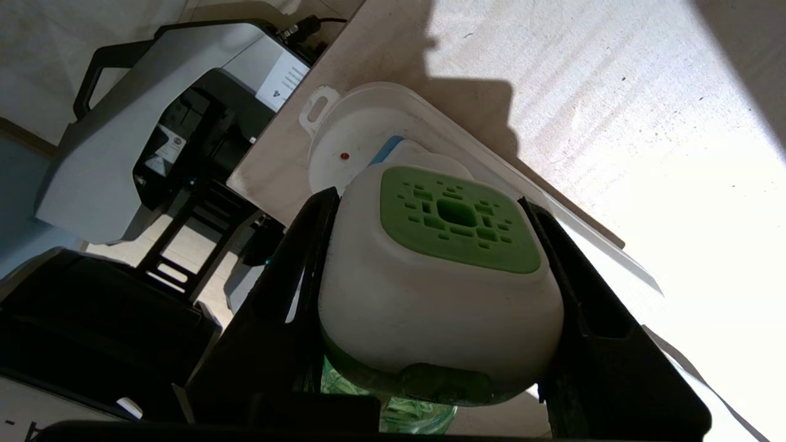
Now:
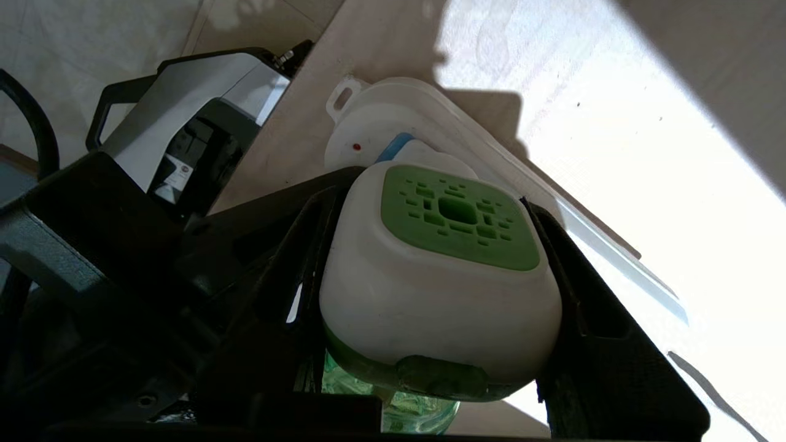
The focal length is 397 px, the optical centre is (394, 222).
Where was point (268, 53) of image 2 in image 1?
[271, 26]
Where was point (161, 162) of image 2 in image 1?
[153, 133]
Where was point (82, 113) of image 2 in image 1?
[69, 77]
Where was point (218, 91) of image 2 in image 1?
[218, 62]
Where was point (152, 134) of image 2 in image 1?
[146, 102]
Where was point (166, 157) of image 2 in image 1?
[158, 128]
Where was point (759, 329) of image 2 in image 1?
[767, 317]
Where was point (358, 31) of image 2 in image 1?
out of view
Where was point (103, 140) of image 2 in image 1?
[92, 105]
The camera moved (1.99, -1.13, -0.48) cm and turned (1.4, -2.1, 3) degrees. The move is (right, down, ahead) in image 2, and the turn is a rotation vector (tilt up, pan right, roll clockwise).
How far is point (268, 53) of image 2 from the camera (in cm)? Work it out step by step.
Match in image 1: (271, 26)
Lens distortion: small
Without the rotation = (271, 26) rotated by (-1.4, 2.1, -3) degrees = (279, 46)
Parallax in x = 279 − 268 = 11 px
Pixels from centre = 279 − 394 = -115 px
Depth = (focal length × move right − pixels from centre × move ahead) / parallax = (397 × 1.99 − (-115) × (-0.48)) / 11 = (790.03 − 55.2) / 11 = 734.83 / 11 = 66.8 cm
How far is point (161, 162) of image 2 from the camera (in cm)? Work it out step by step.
Match in image 1: (153, 133)
Lens distortion: small
Without the rotation = (153, 133) rotated by (-1.4, 2.1, -3) degrees = (170, 157)
Parallax in x = 170 − 161 = 9 px, too small to triangulate
Estimated depth ≈ 77.8 cm
